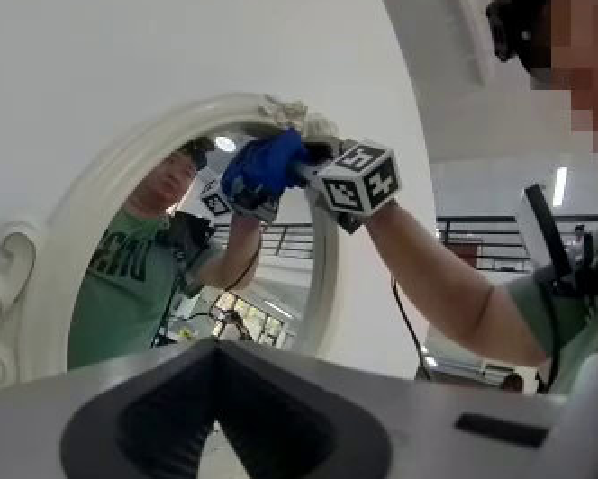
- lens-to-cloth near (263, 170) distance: 40 cm
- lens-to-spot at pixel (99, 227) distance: 22 cm
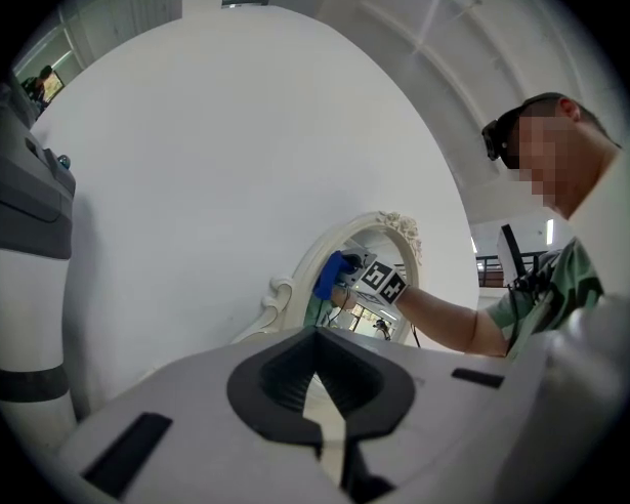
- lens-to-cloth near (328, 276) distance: 38 cm
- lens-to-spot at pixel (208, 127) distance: 33 cm
